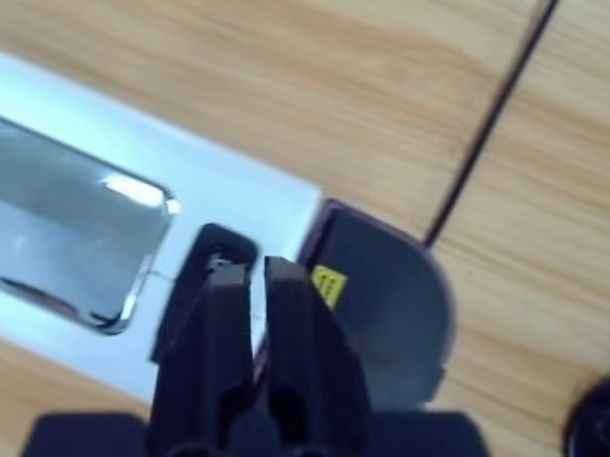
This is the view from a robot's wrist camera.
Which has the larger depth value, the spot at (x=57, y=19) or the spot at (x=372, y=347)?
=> spot at (x=57, y=19)
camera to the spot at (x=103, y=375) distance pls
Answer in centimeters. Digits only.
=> 16.4
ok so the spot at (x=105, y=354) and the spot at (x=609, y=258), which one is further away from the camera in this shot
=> spot at (x=609, y=258)
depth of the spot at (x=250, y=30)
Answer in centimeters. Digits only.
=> 39.2
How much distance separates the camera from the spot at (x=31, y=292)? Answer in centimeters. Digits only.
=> 15.3
